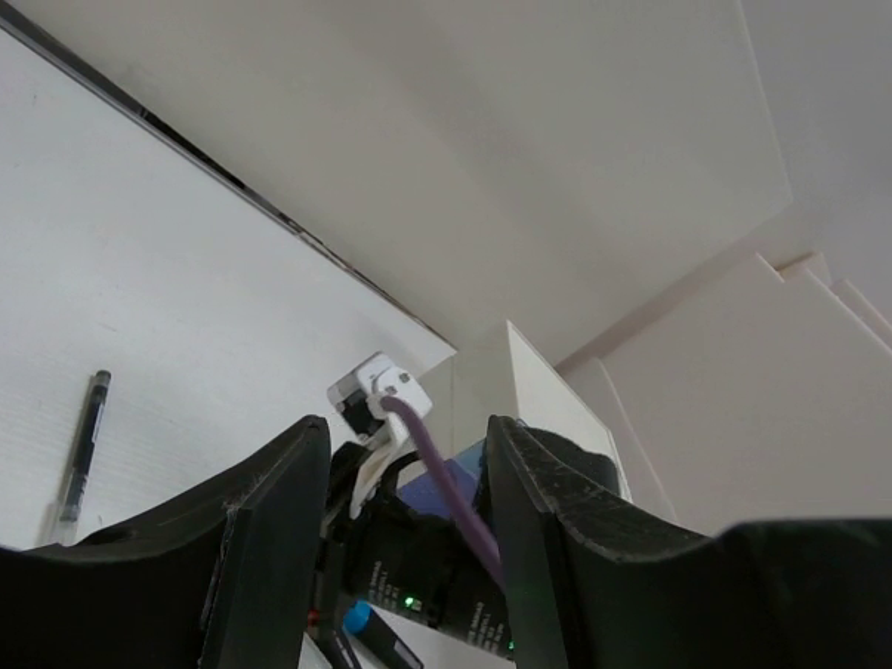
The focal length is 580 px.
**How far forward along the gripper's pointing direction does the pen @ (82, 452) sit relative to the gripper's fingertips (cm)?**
9.5 centimetres.

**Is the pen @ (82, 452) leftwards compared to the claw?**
Yes.

